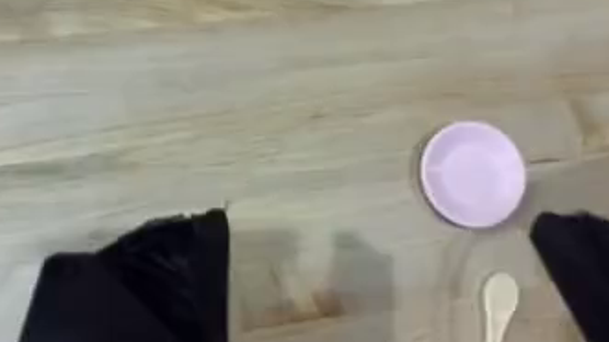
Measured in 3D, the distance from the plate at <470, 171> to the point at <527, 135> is 5.0 cm.
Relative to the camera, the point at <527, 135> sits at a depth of 43.4 cm.
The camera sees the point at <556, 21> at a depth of 46.3 cm.
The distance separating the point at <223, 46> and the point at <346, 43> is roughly 7.7 cm.
